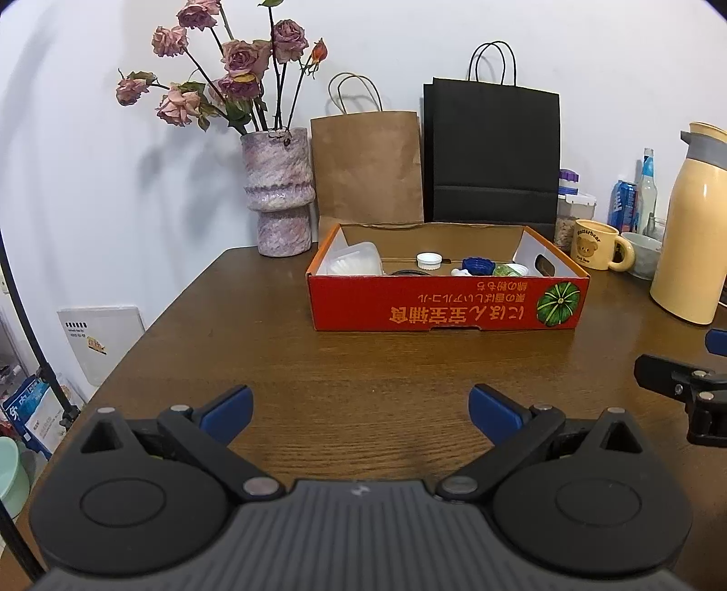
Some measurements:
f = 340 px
Question: Less than 650 millimetres between the lens and the red cardboard box located at (448, 304)?
Answer: Yes

Question: What's the range from the camera to the brown paper bag located at (366, 168) (mm)? Tell me briefly.
Answer: The depth is 596 millimetres.

Question: Does the surface at (583, 108) lie beyond 1000 millimetres of the camera?
Answer: No

Question: The blue cap located at (477, 265) closer than 1000 millimetres to the lens?
Answer: Yes

Question: Could you estimate how far the surface at (574, 396) is from the camera (mm)? Tell me briefly.
Answer: Depth: 263 millimetres.

Question: Where along the depth axis is the white cap located at (428, 259), counting from the camera (mm)? Tell me briefly.
Answer: The depth is 534 millimetres.

Question: The black paper bag located at (493, 150) or the wooden table located at (273, 346), which one's closer? Tell me briefly.
Answer: the wooden table

